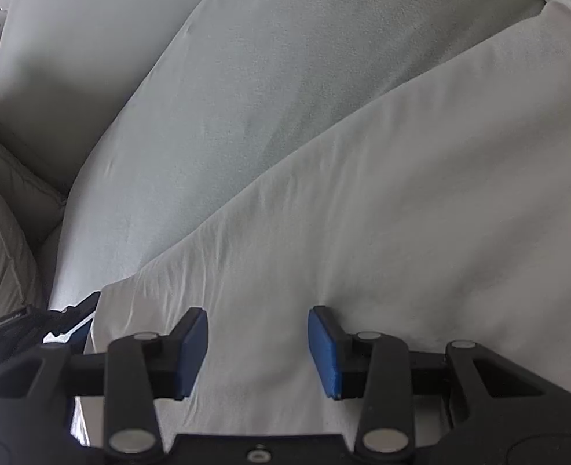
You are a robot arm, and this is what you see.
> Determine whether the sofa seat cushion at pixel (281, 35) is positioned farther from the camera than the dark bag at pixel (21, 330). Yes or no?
no
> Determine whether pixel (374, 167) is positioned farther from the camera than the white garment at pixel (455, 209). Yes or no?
yes
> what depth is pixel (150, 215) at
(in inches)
14.3
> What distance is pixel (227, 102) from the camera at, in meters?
0.302
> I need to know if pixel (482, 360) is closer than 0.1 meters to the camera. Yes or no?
yes
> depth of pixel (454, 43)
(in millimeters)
161
